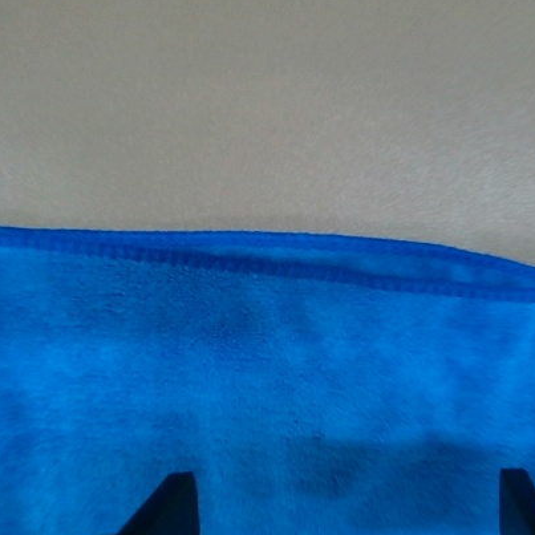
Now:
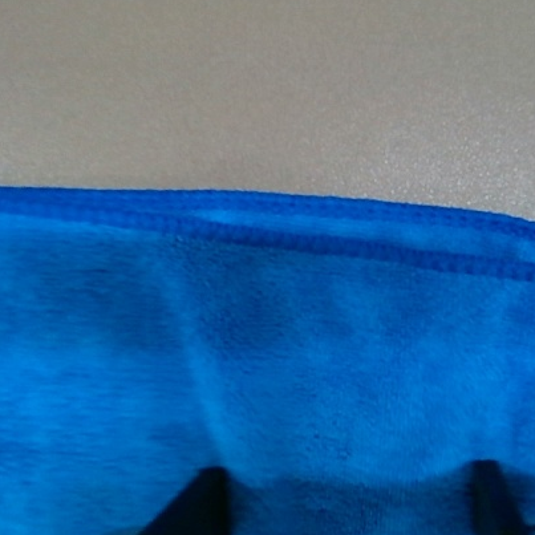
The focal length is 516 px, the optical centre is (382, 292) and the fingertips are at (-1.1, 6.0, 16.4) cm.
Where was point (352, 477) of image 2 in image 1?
[326, 453]
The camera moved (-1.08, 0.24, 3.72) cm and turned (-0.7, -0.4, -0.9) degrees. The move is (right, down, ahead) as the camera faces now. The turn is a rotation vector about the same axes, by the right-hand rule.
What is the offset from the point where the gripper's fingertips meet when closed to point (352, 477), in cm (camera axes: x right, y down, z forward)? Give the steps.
Same point in image 1: (326, 453)
Lens distortion: small
Corrected for the turn = (326, 453) rotated by (0.7, 0.4, 0.9) degrees = (327, 445)
Parallax in y = 445 - 477 = -32 px
Pixels from centre = 445 - 292 = 153 px
Depth = (focal length × move down - pixels from centre × move ahead) / parallax = (516 × 0.24 - 153 × 3.72) / (-32) = (123.84 - 569.16) / (-32) = -445.32 / (-32) = 13.9 cm
Right of the camera = (x - centre x) × depth / focal length = (352 - 382) × 13.9 / 516 = -0.8 cm
Down from the camera = (y - centre y) × depth / focal length = (477 - 292) × 13.9 / 516 = 5.0 cm
From the fingertips = (right, down, depth) - fingertips = (-0.8, 5.0, 13.9) - (-1.1, 6.0, 16.4) = (0.3, -1.0, -2.5) cm
Is that point where the fingertips would close? maybe
